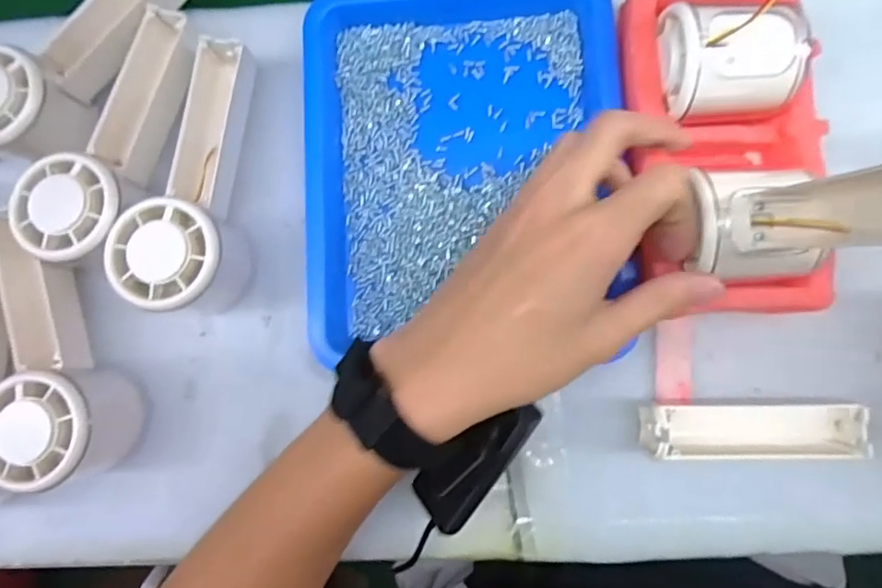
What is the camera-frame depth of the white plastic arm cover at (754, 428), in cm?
29.1
